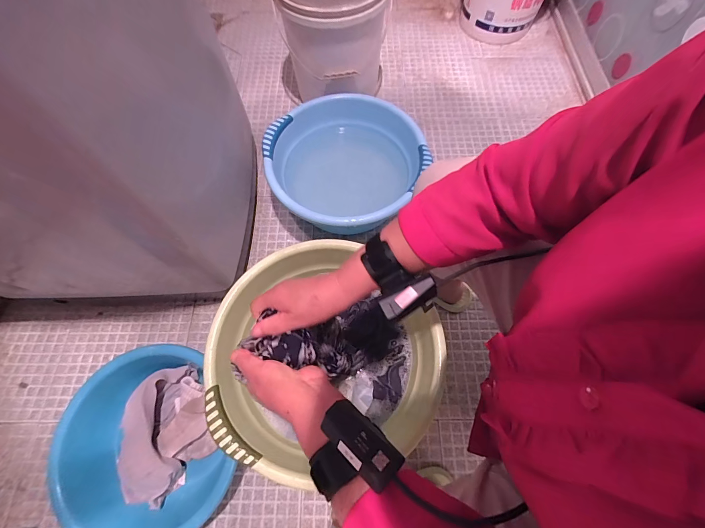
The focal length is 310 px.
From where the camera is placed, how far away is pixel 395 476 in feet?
0.799

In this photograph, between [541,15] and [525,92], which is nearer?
[525,92]

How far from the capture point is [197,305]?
804 millimetres

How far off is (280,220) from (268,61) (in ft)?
2.239

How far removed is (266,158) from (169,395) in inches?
22.82

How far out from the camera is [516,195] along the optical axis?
29.2 centimetres

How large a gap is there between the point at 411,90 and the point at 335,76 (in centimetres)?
32.8

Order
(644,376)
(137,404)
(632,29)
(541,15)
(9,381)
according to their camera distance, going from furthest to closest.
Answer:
(541,15) → (632,29) → (9,381) → (137,404) → (644,376)

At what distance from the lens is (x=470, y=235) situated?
1.080 ft

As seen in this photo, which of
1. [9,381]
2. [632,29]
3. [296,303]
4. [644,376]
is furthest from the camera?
[632,29]

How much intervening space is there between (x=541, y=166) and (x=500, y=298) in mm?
234

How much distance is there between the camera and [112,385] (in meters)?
0.623

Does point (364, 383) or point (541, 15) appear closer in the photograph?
point (364, 383)

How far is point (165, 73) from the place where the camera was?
0.743 meters

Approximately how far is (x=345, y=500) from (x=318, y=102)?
0.840 meters

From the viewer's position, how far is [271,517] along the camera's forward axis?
0.637 metres

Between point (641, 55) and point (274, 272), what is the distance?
1.132 m

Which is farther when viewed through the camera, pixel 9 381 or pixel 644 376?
pixel 9 381

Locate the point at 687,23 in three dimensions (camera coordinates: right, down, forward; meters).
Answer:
(0.790, -0.568, 0.740)

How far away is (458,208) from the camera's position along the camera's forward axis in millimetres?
321

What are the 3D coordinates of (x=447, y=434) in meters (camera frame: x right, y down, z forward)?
(0.209, 0.377, 0.690)

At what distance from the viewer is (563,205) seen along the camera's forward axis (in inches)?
10.24

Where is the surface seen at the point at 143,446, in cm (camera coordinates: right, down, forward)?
(-38.7, 33.9, 58.2)
